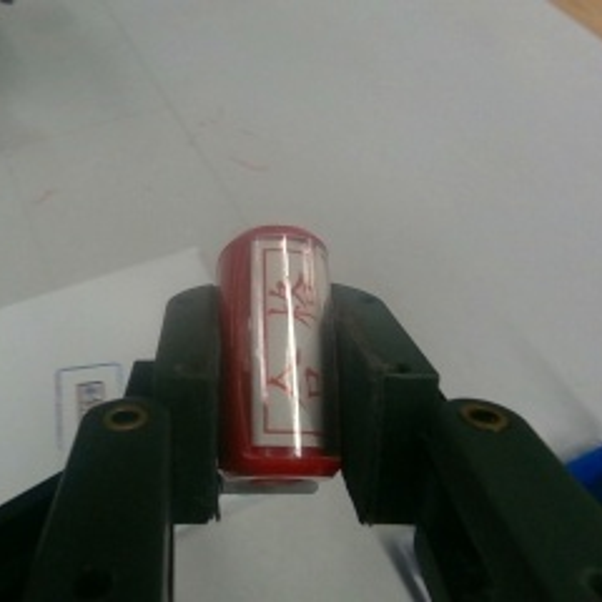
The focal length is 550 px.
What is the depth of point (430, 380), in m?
0.073
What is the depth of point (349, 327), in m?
0.086
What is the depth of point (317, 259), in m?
0.097
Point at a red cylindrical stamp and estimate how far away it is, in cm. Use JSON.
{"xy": [277, 407], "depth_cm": 8.5}
